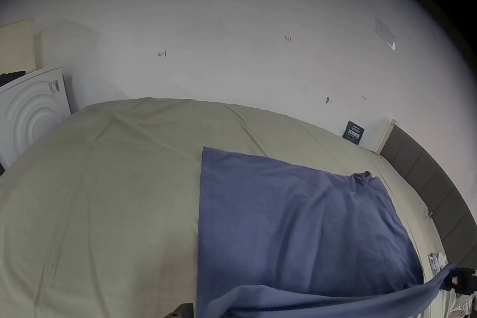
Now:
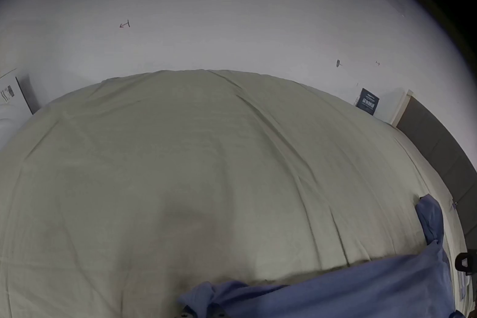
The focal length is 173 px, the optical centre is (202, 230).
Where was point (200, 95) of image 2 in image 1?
[219, 124]
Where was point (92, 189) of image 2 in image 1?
[162, 162]
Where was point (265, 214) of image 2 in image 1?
[253, 182]
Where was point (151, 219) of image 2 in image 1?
[199, 177]
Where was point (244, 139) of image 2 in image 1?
[245, 152]
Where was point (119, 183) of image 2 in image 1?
[179, 161]
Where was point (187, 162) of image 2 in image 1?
[215, 158]
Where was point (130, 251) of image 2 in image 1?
[189, 187]
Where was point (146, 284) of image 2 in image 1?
[198, 199]
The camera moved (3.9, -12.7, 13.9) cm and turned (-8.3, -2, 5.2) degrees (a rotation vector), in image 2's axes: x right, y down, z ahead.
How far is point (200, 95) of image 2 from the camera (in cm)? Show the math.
Match in image 1: (219, 124)
Lens distortion: too large to triangulate
Depth ≈ 28.5 cm
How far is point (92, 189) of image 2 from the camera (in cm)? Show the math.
Match in image 1: (162, 162)
Lens distortion: too large to triangulate
Depth ≈ 16.3 cm
